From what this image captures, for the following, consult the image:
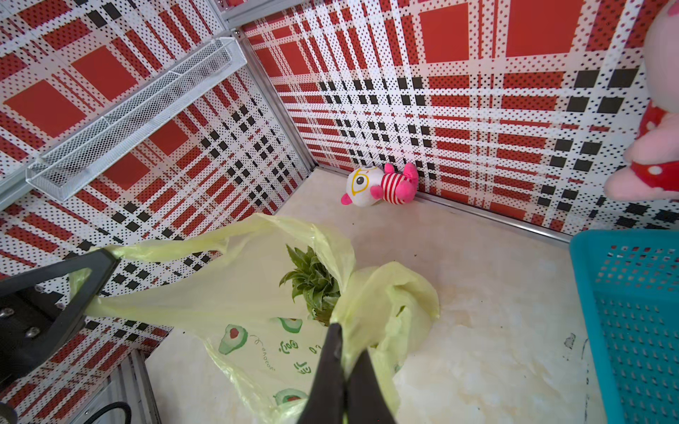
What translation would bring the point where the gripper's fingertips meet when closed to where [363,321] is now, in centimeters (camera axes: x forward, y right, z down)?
(-0.3, 0.8, -1.0)

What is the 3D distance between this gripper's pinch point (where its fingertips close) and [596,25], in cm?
40.0

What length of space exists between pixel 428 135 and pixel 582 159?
249 millimetres

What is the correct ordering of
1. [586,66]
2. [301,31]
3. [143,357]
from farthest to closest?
[143,357] > [301,31] > [586,66]

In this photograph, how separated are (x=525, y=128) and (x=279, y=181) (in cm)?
70.6

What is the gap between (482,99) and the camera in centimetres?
39.0

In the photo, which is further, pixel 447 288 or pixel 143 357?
pixel 143 357

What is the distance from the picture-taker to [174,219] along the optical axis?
648 mm

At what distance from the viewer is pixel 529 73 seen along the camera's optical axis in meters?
0.327

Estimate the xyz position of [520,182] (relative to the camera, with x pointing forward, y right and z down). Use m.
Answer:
(0.468, 0.353, -0.048)

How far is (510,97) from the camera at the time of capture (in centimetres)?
36.4

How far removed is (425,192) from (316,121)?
1.236ft

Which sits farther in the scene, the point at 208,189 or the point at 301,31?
the point at 208,189

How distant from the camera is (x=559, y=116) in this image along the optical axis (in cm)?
34.3

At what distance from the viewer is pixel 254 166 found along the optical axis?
2.539 feet

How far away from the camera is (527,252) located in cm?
45.2

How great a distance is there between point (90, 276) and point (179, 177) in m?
0.498

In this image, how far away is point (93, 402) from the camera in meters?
0.604

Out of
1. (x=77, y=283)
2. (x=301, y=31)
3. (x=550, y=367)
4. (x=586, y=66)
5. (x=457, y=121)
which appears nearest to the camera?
(x=77, y=283)

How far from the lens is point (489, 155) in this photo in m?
0.462

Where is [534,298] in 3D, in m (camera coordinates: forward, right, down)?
(0.405, 0.328, 0.142)

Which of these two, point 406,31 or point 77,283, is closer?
point 77,283

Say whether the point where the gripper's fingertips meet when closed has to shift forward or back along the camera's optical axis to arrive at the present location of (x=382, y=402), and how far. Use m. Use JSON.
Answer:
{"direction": "back", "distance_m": 0.035}

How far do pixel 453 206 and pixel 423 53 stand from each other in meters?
0.332

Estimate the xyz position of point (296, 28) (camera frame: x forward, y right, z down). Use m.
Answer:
(0.503, -0.096, -0.357)

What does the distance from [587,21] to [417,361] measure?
48.3 cm

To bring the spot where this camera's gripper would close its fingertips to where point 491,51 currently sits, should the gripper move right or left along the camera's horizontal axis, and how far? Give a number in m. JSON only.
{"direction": "right", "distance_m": 0.209}
